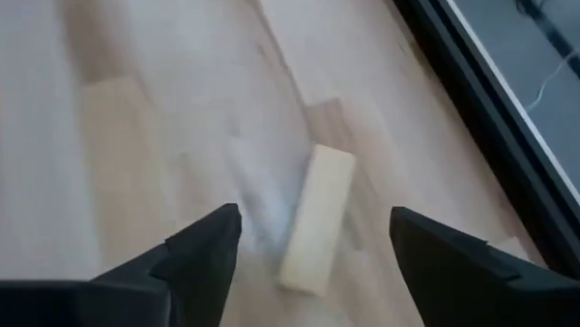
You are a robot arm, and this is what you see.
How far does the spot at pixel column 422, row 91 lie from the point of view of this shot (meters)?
0.206 metres.
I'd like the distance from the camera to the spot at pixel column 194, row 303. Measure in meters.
0.068 metres.
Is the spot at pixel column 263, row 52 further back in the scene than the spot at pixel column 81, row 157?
Yes.
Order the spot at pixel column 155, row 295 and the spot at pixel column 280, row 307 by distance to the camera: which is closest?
The spot at pixel column 155, row 295.
